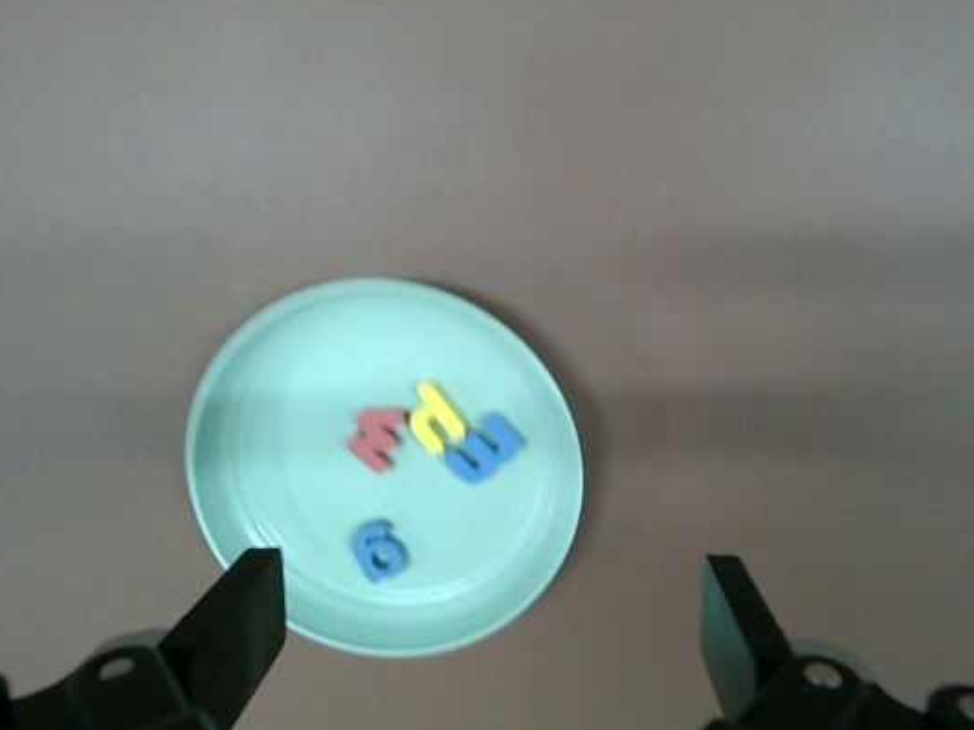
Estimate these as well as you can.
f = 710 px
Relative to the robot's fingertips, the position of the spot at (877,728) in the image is lower.
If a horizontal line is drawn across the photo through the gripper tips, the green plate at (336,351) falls above it.
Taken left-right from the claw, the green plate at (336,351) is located 9.4 cm left.
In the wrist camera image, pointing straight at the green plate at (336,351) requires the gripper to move up.
